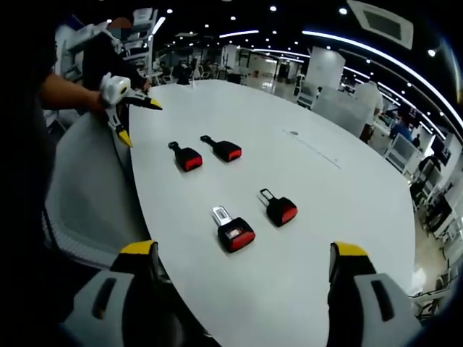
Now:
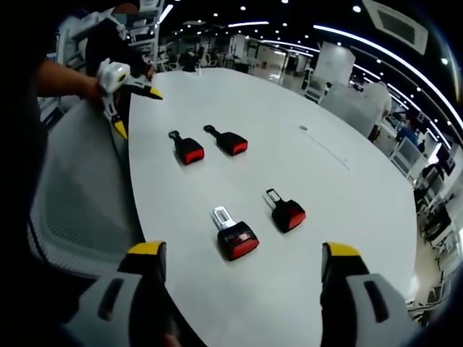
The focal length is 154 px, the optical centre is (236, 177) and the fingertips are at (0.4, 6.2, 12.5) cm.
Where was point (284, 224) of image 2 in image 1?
[278, 219]
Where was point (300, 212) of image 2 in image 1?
[292, 207]
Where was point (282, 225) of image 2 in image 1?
[276, 220]
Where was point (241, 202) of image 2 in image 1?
[237, 202]
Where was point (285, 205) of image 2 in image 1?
[278, 202]
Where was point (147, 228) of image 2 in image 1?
[152, 228]
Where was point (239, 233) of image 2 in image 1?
[237, 227]
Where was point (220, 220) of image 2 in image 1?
[219, 217]
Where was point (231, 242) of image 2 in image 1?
[230, 236]
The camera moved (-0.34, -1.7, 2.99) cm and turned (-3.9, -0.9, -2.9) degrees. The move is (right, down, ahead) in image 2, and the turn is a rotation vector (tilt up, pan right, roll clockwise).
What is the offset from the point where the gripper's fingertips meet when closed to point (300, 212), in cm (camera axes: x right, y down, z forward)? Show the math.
Same point in image 1: (292, 207)
Lens distortion: small
Corrected for the turn = (292, 207) rotated by (3.9, 0.9, 2.9) degrees = (293, 199)
Parallax in y = 199 - 212 = -13 px
Pixels from centre = 199 - 177 = 22 px
Depth = (focal length · move down - pixels from centre · move ahead) / parallax = (154 · (-1.7) - 22 · 2.99) / (-13) = (-261.8 - 65.78) / (-13) = -327.58 / (-13) = 25.2 cm
Right of the camera ≈ 11.4 cm
Down from the camera ≈ 6.2 cm
From the fingertips = (right, down, depth) - fingertips = (11.4, 6.2, 25.2) - (0.4, 6.2, 12.5) = (11.0, 0.0, 12.7) cm
Would the fingertips close on that exact spot? no
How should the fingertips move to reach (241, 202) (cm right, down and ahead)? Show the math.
Same point in image 1: (237, 202)
Lens distortion: small
Corrected for the turn = (237, 202) rotated by (3.9, 0.9, 2.9) degrees = (238, 191)
Parallax in y = 191 - 202 = -11 px
Pixels from centre = 191 - 177 = 14 px
Depth = (focal length · move down - pixels from centre · move ahead) / parallax = (154 · (-1.7) - 14 · 2.99) / (-11) = (-261.8 - 41.86) / (-11) = -303.66 / (-11) = 27.6 cm
Right of the camera = (x - centre x) · depth / focal length = (241 - 236) · 27.6 / 154 = 0.9 cm
Down from the camera = (y - centre y) · depth / focal length = (202 - 177) · 27.6 / 154 = 4.5 cm
From the fingertips = (right, down, depth) - fingertips = (0.9, 4.5, 27.6) - (0.4, 6.2, 12.5) = (0.5, -1.7, 15.1) cm
Would the fingertips close on that exact spot? no
